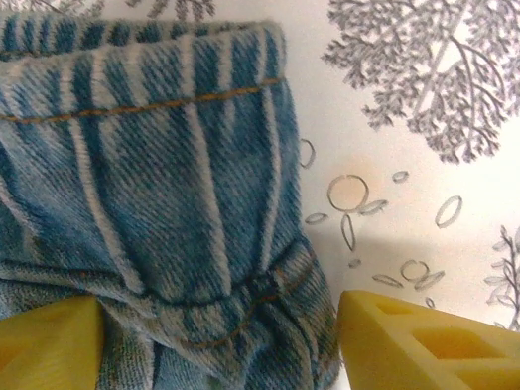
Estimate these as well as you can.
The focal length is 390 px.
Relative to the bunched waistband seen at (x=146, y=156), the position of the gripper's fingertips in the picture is lower.
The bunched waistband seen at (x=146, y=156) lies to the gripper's left.
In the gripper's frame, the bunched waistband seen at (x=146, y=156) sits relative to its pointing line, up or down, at 4.3 cm up.
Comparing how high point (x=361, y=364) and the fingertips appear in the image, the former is lower.
